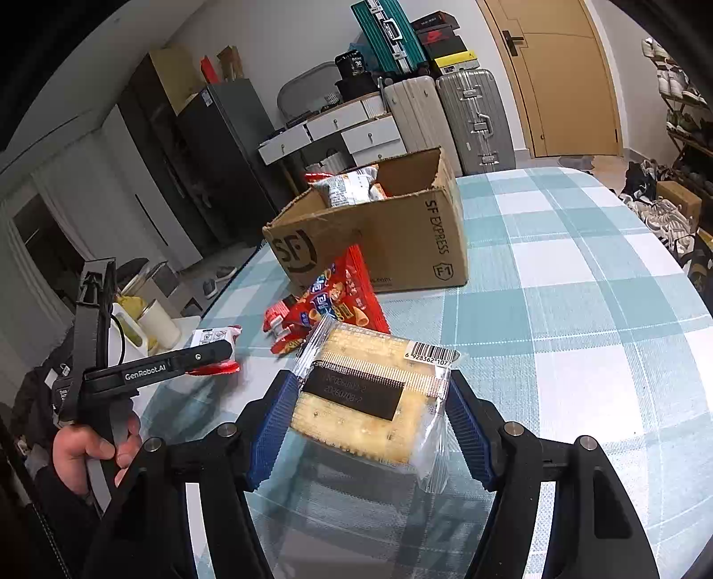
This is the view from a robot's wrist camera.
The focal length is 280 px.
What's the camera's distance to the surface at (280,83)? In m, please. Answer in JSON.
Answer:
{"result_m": 1.76}
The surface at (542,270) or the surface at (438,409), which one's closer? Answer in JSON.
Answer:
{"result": "surface at (438,409)"}
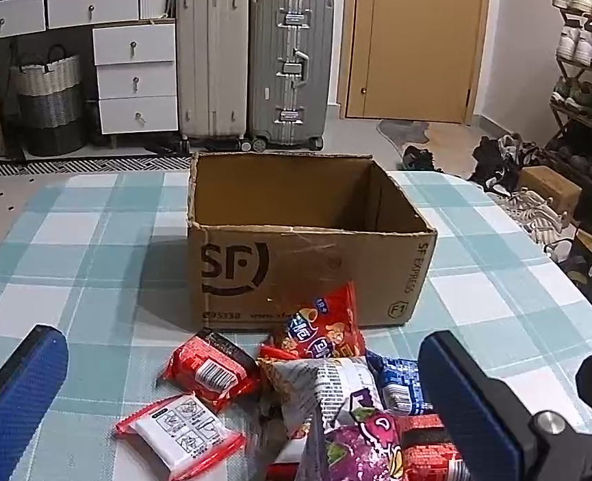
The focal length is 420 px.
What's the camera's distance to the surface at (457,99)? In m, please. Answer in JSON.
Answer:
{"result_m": 3.22}
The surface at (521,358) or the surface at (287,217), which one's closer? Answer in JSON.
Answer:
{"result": "surface at (521,358)"}
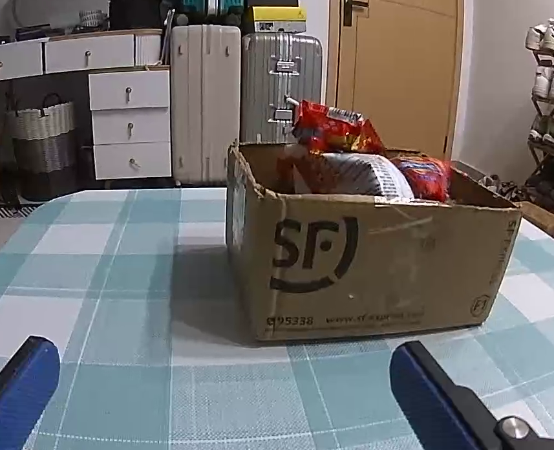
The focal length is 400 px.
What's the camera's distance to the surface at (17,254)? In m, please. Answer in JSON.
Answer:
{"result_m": 0.39}
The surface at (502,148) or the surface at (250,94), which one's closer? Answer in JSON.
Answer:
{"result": "surface at (250,94)"}
